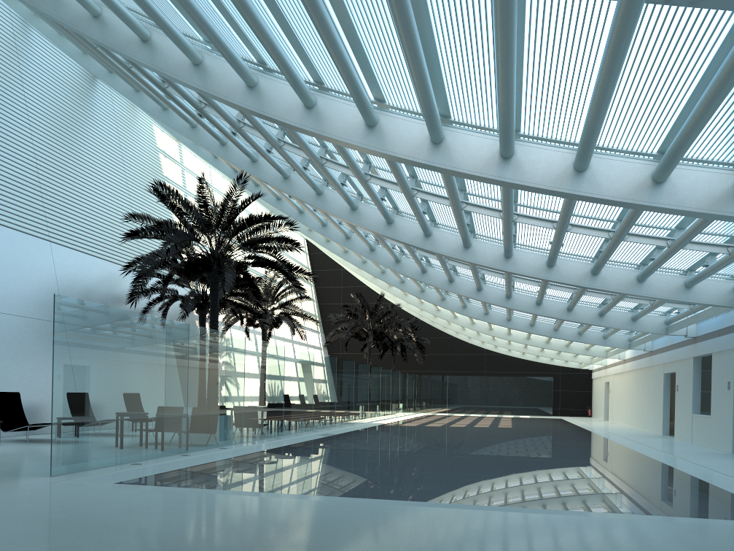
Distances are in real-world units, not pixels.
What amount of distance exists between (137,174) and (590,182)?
2165 centimetres

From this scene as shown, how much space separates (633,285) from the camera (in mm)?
13977

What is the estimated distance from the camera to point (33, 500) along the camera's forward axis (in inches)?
272

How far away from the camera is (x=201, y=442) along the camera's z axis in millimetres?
13213

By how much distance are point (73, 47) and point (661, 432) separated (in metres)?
22.3

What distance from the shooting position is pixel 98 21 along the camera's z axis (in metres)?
10.6

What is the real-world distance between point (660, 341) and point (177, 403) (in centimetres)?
1850

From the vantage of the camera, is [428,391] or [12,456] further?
[428,391]

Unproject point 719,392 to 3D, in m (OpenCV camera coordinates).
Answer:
(9.36, 3.06, 16.61)

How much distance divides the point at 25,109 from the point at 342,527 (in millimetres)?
19397

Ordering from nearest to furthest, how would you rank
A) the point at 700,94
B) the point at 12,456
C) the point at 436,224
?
the point at 700,94 → the point at 12,456 → the point at 436,224

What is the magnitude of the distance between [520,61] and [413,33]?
1321 mm

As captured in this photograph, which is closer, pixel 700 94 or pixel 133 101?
pixel 700 94

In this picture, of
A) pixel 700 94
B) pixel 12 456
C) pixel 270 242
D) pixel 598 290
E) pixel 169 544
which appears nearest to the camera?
pixel 169 544

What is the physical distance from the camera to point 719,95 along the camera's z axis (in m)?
6.04

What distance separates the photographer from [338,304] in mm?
47684

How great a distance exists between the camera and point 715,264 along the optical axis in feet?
38.6

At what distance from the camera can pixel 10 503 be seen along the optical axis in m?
6.71

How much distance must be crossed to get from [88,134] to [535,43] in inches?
811

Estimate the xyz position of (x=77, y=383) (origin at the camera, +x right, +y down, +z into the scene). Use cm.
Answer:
(-442, 163, 955)

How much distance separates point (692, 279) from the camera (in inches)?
518

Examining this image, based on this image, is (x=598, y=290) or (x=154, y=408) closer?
(x=154, y=408)

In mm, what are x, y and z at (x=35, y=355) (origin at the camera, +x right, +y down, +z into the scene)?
(-9207, 2186, 17513)
